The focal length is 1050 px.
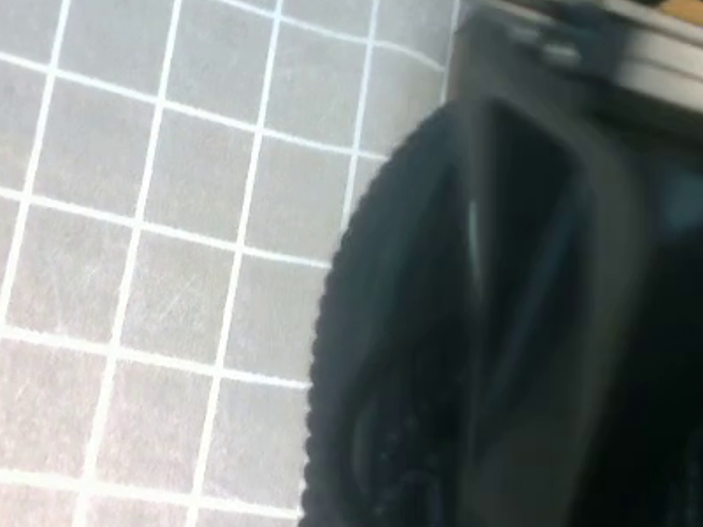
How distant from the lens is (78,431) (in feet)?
1.218

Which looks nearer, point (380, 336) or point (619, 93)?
point (619, 93)

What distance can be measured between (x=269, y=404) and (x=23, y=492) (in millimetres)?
92

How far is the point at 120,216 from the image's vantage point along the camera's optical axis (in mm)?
391

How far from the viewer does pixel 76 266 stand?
38.2cm

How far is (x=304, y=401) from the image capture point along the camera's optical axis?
0.406 meters

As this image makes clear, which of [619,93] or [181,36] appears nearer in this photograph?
[619,93]

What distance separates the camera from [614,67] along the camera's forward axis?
9.5cm

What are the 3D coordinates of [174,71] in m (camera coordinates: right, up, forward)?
(-0.067, 0.073, 0.409)

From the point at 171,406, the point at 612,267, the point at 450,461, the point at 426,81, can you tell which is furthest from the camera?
the point at 426,81

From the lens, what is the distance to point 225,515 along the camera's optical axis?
38.6cm

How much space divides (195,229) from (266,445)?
0.282 feet

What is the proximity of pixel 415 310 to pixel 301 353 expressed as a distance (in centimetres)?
28.7

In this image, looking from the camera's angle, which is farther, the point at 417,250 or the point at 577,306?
the point at 417,250

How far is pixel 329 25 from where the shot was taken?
438 mm

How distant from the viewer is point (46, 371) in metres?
0.371

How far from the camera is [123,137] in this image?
39.7 centimetres

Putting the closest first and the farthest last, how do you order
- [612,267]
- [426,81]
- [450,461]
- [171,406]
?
[612,267]
[450,461]
[171,406]
[426,81]

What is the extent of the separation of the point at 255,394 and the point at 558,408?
0.307m

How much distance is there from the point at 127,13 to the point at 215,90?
42mm

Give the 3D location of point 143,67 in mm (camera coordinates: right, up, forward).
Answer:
(-78, 73, 405)

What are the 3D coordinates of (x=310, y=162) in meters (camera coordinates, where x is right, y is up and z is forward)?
(-0.016, 0.040, 0.424)

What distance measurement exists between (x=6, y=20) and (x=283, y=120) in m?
0.107
